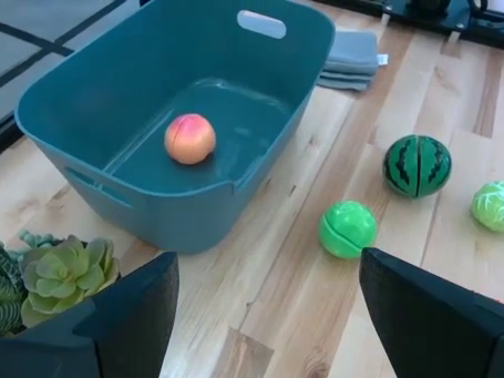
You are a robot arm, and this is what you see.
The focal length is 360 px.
### If a horizontal line swept down the image from its top edge, which would it touch first, the potted succulent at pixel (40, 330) or the watermelon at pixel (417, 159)?
[A] the potted succulent
[B] the watermelon
[B] the watermelon

### Scanning the image from left to right, is the watermelon passed before the potted succulent?
[A] yes
[B] no
[B] no

### If y grows downward from the top of the photo, does the watermelon have a bigger y than the potted succulent?
[A] yes
[B] no
[B] no

### Suppose the peach and the watermelon trade spots. Would the peach then be the one farther right in the image?
[A] no
[B] yes
[B] yes

### With x growing to the right, is centre_x minus the potted succulent's x less than zero?
[A] no
[B] yes
[A] no

